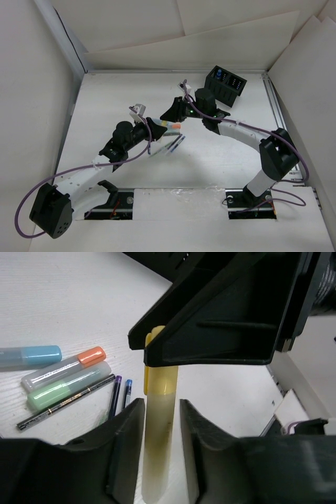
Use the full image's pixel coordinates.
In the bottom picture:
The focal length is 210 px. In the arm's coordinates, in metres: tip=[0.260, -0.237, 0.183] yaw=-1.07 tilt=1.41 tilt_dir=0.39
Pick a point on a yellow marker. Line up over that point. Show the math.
Yellow marker: at (160, 409)
Spot straight below the gripper: (161, 403)
Gap right in the picture ≈ -0.009 m
Gap up in the picture ≈ -0.010 m
Picture right, in the arm's axes = (cos(yaw), sin(yaw)) = (cos(-1.07), sin(-1.07)) = (0.480, -0.877)
Picture up, in the arm's axes = (-sin(yaw), cos(yaw)) = (0.877, 0.480)
Move = gap right × picture right + gap up × picture up = -0.009 × (0.480, -0.877) + (-0.010) × (0.877, 0.480) = (-0.013, 0.003) m
Target = tip + move = (0.260, -0.237) + (-0.013, 0.003) = (0.247, -0.234) m
Distance to move = √((-0.013)² + 0.003²) = 0.013 m
Lined up before moving (within 0.02 m)? 0.013 < 0.02, so yes
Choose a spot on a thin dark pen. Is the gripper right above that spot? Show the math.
Thin dark pen: at (66, 401)
Spot straight below the gripper: (161, 403)
Gap right in the picture ≈ -0.045 m
Gap up in the picture ≈ 0.045 m
Picture right, in the arm's axes = (cos(yaw), sin(yaw)) = (cos(-1.07), sin(-1.07)) = (0.480, -0.877)
Picture up, in the arm's axes = (-sin(yaw), cos(yaw)) = (0.877, 0.480)
Move = gap right × picture right + gap up × picture up = -0.045 × (0.480, -0.877) + 0.045 × (0.877, 0.480) = (0.018, 0.061) m
Target = tip + move = (0.260, -0.237) + (0.018, 0.061) = (0.278, -0.176) m
Distance to move = √(0.018² + 0.061²) = 0.064 m
Lined up (within 0.02 m)? 0.064 ≥ 0.02, so no
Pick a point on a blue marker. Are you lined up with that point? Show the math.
Blue marker: at (31, 355)
Spot straight below the gripper: (161, 403)
Gap right in the picture ≈ -0.097 m
Gap up in the picture ≈ 0.092 m
Picture right, in the arm's axes = (cos(yaw), sin(yaw)) = (cos(-1.07), sin(-1.07)) = (0.480, -0.877)
Picture up, in the arm's axes = (-sin(yaw), cos(yaw)) = (0.877, 0.480)
Move = gap right × picture right + gap up × picture up = -0.097 × (0.480, -0.877) + 0.092 × (0.877, 0.480) = (0.034, 0.129) m
Target = tip + move = (0.260, -0.237) + (0.034, 0.129) = (0.294, -0.108) m
Distance to move = √(0.034² + 0.129²) = 0.133 m
Lined up (within 0.02 m)? 0.133 ≥ 0.02, so no
